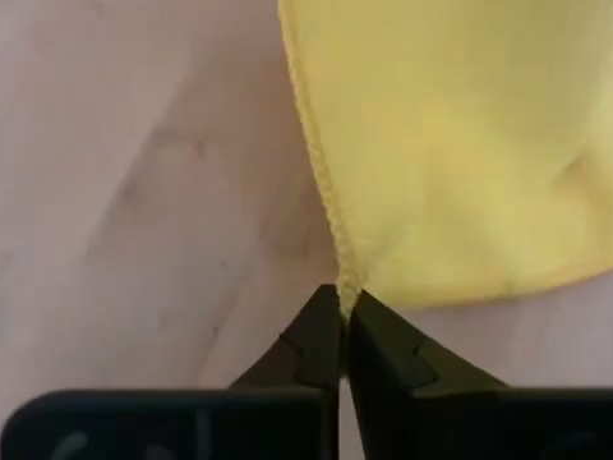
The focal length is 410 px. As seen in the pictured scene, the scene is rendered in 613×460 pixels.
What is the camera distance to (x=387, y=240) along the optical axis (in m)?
0.132

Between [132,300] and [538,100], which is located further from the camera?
[538,100]

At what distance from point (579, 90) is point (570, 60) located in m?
0.012

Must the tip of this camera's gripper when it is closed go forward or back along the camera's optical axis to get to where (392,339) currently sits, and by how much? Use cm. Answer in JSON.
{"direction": "back", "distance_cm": 3.5}

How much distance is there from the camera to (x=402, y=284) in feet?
0.436

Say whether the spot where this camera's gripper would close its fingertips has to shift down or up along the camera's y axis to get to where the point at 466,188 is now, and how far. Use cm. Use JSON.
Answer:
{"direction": "up", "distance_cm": 3.4}

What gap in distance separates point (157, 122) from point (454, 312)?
11.9cm

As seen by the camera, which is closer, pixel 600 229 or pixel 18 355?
pixel 18 355

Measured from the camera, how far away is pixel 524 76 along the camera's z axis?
0.152m

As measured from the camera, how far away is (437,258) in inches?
5.35

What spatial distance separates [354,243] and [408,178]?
0.030m

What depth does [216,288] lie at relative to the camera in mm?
129

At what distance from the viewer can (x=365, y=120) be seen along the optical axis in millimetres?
140

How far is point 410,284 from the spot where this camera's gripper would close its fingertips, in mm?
34

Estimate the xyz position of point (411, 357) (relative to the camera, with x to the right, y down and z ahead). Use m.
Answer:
(0.017, 0.021, 0.067)

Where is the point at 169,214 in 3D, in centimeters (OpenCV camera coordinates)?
(-4.3, -0.5, 13.0)

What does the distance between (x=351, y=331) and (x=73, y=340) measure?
8.3cm

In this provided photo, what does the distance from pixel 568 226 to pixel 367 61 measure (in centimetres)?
9.4

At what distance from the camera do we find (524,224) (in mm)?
144

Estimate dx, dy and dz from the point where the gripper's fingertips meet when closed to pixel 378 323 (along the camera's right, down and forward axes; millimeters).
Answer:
(5, -2, -29)

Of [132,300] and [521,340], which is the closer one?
[132,300]

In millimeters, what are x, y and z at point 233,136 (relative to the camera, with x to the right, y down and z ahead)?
(-25, -32, 139)

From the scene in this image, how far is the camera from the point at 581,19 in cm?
16.1

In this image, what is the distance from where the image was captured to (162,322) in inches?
4.89

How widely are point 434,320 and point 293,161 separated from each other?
73 mm
